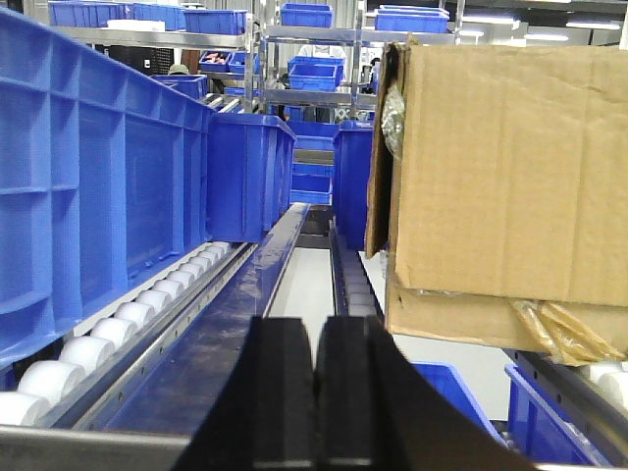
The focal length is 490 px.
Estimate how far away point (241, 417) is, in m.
0.07
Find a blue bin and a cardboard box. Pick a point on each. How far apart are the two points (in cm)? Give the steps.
Blue bin: pixel (88, 186), depth ≈ 32.0 cm
Cardboard box: pixel (500, 167), depth ≈ 30.3 cm
Gap in the image plane ≈ 26.3 cm
Depth gap = 32.0 - 30.3 = 1.7 cm
Straight-line distance = sqrt(gap in the image plane^2 + depth gap^2) = sqrt(26.3^2 + 1.7^2) = 26.4 cm
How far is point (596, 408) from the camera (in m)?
0.29
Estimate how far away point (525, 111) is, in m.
0.30
